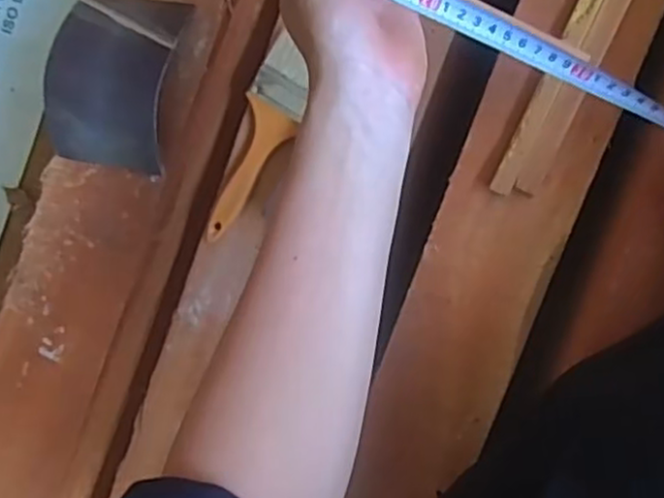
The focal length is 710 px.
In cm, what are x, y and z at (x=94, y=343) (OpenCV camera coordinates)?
(-20.1, 8.0, 62.5)

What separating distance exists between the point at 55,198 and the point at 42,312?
100 mm

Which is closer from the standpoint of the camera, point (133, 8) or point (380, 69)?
point (380, 69)

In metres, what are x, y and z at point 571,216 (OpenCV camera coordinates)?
(0.183, -0.025, 0.527)

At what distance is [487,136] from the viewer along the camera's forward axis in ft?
1.75

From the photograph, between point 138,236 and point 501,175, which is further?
point 138,236

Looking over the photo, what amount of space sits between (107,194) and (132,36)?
0.13 m

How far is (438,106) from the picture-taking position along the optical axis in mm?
590

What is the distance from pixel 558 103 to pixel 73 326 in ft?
1.45

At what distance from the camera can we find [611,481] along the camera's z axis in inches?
13.89

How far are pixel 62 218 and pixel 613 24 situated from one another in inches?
18.67

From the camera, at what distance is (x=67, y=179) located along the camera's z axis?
628 mm

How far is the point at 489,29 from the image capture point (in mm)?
409

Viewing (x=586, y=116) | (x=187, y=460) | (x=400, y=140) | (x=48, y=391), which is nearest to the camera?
(x=187, y=460)

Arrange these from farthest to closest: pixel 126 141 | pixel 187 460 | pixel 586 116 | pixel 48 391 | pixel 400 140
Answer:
pixel 48 391 > pixel 126 141 > pixel 586 116 > pixel 400 140 > pixel 187 460

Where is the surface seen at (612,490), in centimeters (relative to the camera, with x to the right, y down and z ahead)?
(14.1, 12.1, 35.0)

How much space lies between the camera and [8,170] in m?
0.97

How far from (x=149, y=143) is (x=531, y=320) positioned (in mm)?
332

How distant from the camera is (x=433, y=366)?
551 mm

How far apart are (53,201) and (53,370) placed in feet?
0.48

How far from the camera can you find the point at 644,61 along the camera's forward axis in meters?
0.51

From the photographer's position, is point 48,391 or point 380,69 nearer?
point 380,69

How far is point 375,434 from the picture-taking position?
55.4 centimetres
